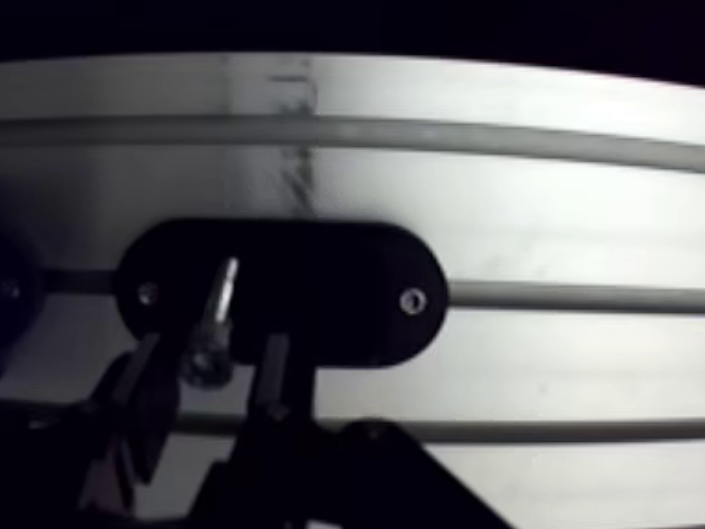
**Question:** What is the distance between the camera and point (536, 334)?
**Answer:** 0.229 m

**Question:** What distance is there between point (431, 192) and point (102, 80)?
**Answer:** 0.110 m

**Question:** From the camera, how far is point (659, 70)?
**Answer:** 0.213 m

**Question:** Please estimate how far point (659, 70) lies from point (87, 115).
**Answer:** 0.187 m

**Question:** How far into the scene is point (87, 115), counting from the camera?
**Answer:** 0.211 m

**Question:** Give me the range from the camera to point (431, 192).
**Answer:** 0.218 m

**Question:** What depth does the camera see point (381, 349) at?
**Answer:** 0.216 m

